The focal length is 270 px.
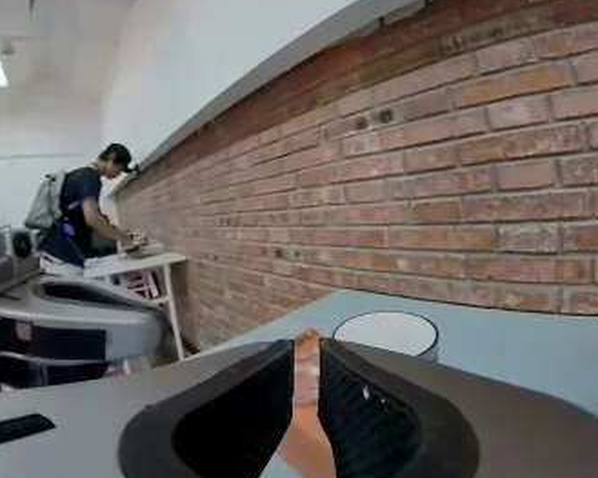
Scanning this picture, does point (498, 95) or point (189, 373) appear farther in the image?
point (498, 95)

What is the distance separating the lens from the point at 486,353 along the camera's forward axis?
369mm

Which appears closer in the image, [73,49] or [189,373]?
[189,373]

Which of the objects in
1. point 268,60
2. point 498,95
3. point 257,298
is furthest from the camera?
point 257,298

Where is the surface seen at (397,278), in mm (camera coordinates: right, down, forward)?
(236, 99, 644)

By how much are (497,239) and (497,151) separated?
167mm

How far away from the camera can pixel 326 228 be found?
2.564 feet

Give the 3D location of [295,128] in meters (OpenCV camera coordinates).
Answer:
(-0.011, -0.340, 0.802)

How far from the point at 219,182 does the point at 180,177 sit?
50.1 cm

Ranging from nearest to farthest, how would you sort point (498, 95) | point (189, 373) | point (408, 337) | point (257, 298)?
point (189, 373) < point (408, 337) < point (498, 95) < point (257, 298)

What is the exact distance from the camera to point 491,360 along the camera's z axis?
34.7 cm

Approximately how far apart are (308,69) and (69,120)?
3852 mm

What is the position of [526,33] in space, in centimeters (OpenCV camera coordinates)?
(42.0, -36.5, 33.3)

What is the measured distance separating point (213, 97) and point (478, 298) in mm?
1002

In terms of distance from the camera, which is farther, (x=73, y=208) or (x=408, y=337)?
(x=73, y=208)

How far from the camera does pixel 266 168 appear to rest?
937 mm

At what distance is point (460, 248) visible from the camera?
0.52 meters

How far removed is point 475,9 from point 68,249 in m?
2.11

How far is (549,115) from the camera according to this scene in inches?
13.84

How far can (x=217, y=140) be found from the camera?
1.17 metres

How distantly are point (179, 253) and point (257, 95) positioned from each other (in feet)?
4.07

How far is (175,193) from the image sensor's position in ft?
5.42

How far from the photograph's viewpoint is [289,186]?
86.6 centimetres
